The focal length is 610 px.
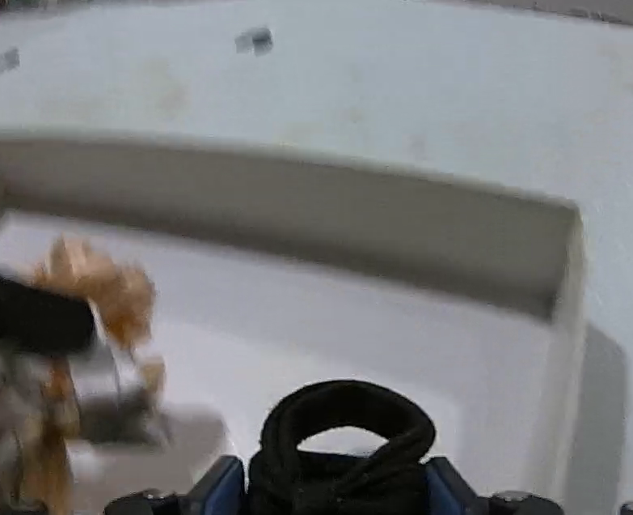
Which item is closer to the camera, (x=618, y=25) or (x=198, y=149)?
(x=198, y=149)

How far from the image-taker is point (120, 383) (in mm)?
158

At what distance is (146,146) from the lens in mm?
262

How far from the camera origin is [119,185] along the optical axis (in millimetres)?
284

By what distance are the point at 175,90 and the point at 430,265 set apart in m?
0.234

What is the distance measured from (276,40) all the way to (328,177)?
22.4cm

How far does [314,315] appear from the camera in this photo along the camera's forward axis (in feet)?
0.781

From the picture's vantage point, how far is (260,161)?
0.800 feet

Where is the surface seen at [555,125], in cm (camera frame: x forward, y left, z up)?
(31.1, -13.1, 7.5)

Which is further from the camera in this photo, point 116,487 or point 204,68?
point 204,68

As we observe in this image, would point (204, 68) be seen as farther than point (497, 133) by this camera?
Yes

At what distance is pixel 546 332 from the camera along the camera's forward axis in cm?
21.8

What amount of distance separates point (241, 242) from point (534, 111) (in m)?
0.183

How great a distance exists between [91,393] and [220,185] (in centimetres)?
12.9

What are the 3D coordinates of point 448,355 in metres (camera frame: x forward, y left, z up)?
(0.218, -0.049, -0.036)

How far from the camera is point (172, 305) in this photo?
25.2 centimetres

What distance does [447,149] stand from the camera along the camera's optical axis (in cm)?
30.6
